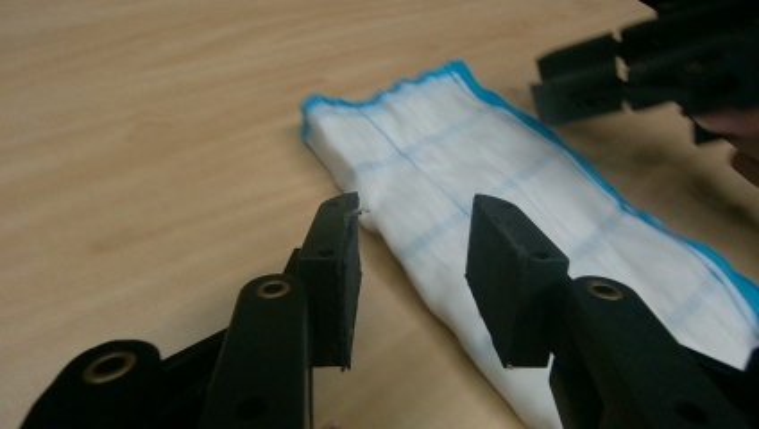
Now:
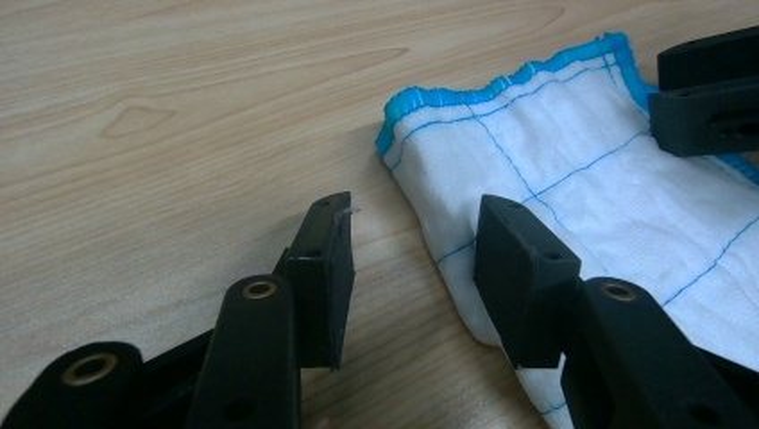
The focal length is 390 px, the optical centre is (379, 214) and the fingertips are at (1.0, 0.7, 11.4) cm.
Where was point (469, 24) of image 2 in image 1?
[366, 60]
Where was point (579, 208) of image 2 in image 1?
[427, 160]
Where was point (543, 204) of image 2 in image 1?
[403, 158]
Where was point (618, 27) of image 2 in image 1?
[459, 57]
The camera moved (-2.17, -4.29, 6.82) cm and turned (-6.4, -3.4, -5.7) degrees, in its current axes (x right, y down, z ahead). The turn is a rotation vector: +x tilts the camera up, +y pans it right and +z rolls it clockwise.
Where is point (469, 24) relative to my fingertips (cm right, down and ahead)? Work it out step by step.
In image 1: (366, 60)
Lens distortion: small
Without the rotation = (366, 60) rotated by (6.4, 3.4, 5.7) degrees = (407, 8)
Parallax in x = 407 - 469 = -62 px
Pixels from centre = 407 - 379 = 28 px
Depth = (focal length × move right - pixels from centre × move ahead) / parallax = (390 × (-2.17) - 28 × 6.82) / (-62) = (-846.3 - 190.96) / (-62) = -1037.26 / (-62) = 16.7 cm
Right of the camera = (x - centre x) × depth / focal length = (469 - 379) × 16.7 / 390 = 3.9 cm
Down from the camera = (y - centre y) × depth / focal length = (24 - 214) × 16.7 / 390 = -8.1 cm
Offset = (right, down, depth) - fingertips = (3.9, -8.1, 16.7) - (1.0, 0.7, 11.4) = (2.9, -8.8, 5.3) cm
Would closing now pinch that exact spot? no
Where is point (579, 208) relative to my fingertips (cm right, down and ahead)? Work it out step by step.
In image 1: (427, 160)
Lens distortion: small
Without the rotation = (427, 160) rotated by (6.4, 3.4, 5.7) degrees = (460, 120)
Parallax in x = 460 - 579 = -119 px
Pixels from centre = 460 - 379 = 81 px
Depth = (focal length × move right - pixels from centre × move ahead) / parallax = (390 × (-2.17) - 81 × 6.82) / (-119) = (-846.3 - 552.42) / (-119) = -1398.72 / (-119) = 11.8 cm
Right of the camera = (x - centre x) × depth / focal length = (579 - 379) × 11.8 / 390 = 6.1 cm
Down from the camera = (y - centre y) × depth / focal length = (208 - 214) × 11.8 / 390 = -0.2 cm
Offset = (right, down, depth) - fingertips = (6.1, -0.2, 11.8) - (1.0, 0.7, 11.4) = (5.1, -0.9, 0.4) cm
Would closing now pinch that exact spot? no
